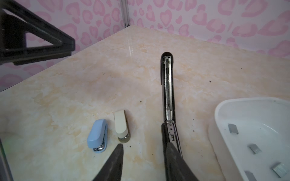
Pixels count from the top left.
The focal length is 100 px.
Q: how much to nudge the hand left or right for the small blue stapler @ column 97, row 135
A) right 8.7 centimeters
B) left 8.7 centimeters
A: B
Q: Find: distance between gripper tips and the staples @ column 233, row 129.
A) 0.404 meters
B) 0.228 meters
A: B
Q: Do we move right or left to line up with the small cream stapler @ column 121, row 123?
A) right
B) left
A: B
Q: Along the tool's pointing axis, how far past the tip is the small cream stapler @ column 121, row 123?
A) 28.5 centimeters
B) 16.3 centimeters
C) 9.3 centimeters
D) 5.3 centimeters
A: C
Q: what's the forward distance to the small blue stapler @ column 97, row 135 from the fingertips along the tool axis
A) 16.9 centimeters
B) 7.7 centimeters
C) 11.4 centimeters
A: B
